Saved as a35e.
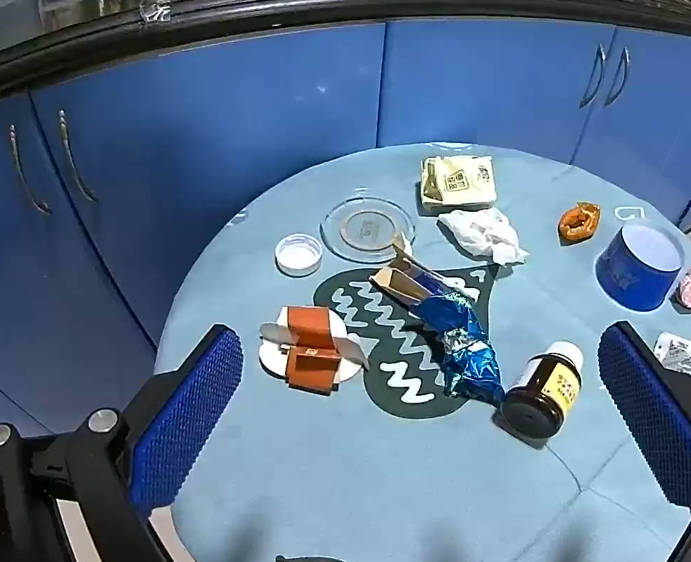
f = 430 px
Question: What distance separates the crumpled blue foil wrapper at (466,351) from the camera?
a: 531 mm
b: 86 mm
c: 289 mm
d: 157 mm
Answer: c

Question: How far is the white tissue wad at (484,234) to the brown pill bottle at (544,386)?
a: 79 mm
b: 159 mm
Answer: b

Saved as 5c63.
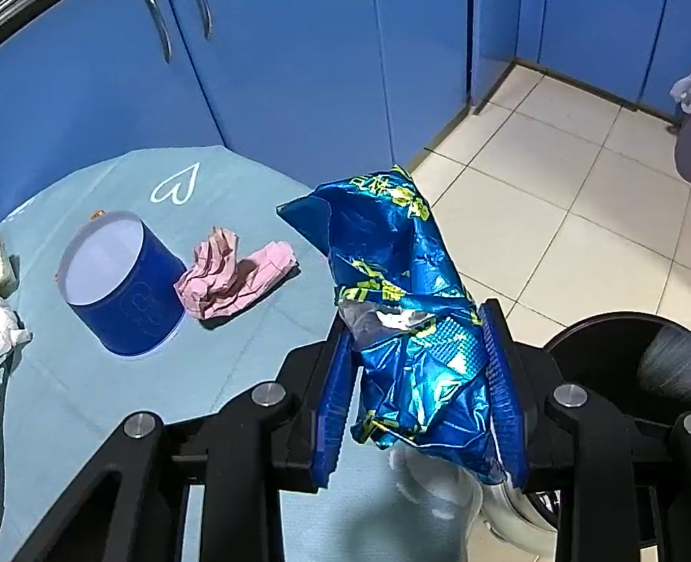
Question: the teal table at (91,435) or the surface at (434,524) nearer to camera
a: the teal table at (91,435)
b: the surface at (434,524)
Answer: b

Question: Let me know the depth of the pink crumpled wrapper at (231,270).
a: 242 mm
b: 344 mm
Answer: a

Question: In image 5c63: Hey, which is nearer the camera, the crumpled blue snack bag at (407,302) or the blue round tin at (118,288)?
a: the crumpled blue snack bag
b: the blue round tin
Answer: a

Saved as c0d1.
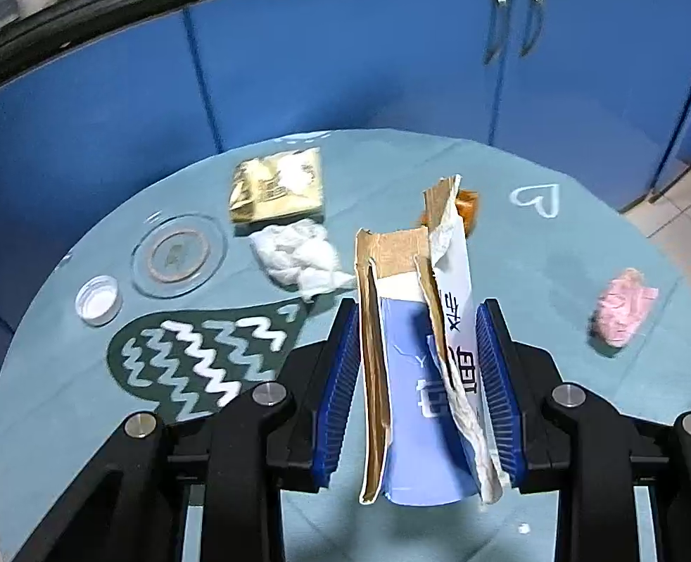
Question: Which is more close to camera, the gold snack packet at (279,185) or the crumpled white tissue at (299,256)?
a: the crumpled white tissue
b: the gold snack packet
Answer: a

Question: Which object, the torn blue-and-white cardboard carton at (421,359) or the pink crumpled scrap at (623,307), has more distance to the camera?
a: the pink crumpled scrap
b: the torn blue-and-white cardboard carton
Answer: a

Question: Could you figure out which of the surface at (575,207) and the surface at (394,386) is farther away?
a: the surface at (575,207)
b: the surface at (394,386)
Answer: a

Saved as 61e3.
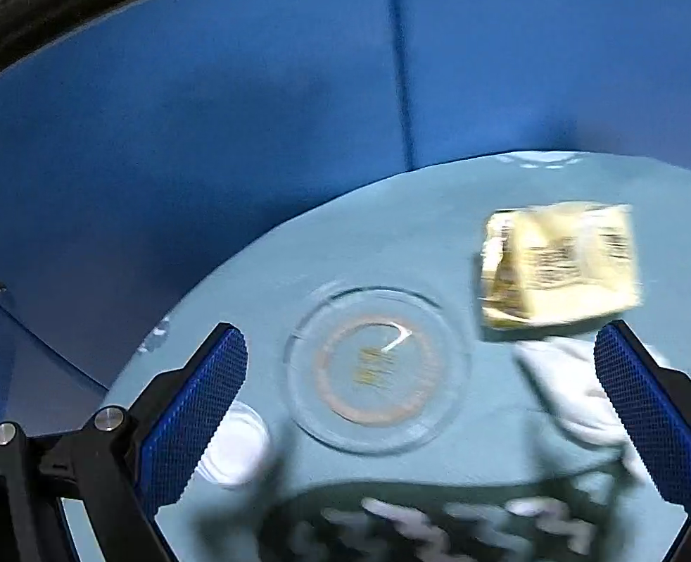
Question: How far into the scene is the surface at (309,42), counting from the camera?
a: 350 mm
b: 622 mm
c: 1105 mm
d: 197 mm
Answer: d

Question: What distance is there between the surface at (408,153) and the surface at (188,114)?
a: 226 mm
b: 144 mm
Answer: b

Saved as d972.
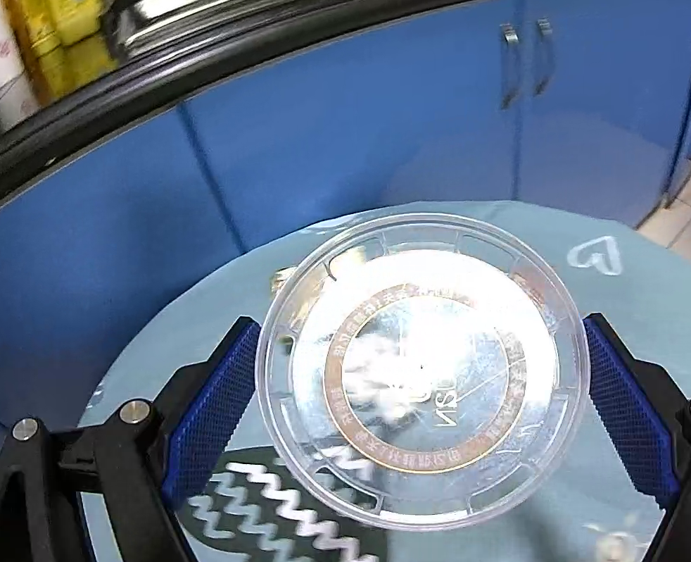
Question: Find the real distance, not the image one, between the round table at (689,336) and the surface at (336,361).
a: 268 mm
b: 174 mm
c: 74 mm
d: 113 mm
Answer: a

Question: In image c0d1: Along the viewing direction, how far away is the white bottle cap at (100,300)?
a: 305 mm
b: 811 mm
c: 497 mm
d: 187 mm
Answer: a

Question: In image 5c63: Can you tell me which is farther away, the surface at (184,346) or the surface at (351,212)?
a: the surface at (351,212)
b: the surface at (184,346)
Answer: b

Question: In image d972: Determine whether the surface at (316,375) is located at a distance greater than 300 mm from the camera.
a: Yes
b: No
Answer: b

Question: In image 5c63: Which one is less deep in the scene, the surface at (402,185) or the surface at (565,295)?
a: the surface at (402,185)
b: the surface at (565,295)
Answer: a

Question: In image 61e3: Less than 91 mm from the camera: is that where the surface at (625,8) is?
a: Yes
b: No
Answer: b

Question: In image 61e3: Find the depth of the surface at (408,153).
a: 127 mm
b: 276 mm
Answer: b

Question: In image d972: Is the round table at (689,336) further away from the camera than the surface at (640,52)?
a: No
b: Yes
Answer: a

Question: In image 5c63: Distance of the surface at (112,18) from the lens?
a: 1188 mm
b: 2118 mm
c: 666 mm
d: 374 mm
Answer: d

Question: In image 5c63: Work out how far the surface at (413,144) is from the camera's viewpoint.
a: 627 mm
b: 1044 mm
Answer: b

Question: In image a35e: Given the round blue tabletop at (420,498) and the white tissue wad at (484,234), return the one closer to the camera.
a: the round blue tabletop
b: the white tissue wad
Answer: a

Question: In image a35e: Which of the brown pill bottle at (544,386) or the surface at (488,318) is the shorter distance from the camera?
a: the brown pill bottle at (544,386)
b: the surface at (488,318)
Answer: a

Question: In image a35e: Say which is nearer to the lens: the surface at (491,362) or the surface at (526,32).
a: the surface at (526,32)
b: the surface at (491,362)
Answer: b

